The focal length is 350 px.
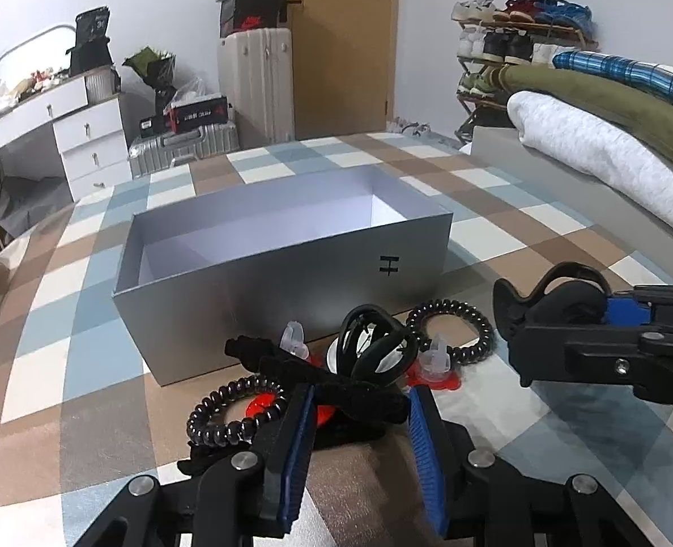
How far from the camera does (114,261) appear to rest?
28.5cm

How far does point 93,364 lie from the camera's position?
183mm

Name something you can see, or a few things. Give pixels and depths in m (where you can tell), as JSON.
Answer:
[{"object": "black clip", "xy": [374, 341]}, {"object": "shoe rack", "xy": [521, 39], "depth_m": 1.065}, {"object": "open grey box", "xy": [283, 266], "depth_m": 0.164}, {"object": "black headband", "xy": [340, 386], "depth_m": 0.128}]

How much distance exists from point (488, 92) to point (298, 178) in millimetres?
1588

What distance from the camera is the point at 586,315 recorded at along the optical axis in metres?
0.109

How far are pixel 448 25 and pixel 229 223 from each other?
216.2 cm

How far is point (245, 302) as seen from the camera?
0.544ft

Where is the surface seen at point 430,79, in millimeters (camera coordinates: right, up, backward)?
(573, 1271, -1949)

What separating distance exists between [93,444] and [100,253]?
8.91 inches

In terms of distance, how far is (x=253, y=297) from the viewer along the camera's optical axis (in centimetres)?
16.6

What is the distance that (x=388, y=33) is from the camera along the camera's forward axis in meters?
2.022

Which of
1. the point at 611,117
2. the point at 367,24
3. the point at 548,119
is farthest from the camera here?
the point at 367,24

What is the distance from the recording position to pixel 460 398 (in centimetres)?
16.3

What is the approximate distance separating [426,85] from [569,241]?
210.9cm

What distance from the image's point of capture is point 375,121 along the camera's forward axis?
2.382m

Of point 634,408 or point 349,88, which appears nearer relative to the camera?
point 634,408

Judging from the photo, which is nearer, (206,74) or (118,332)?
(118,332)

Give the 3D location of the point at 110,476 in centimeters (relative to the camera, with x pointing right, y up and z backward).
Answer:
(-11.5, -9.5, -12.3)
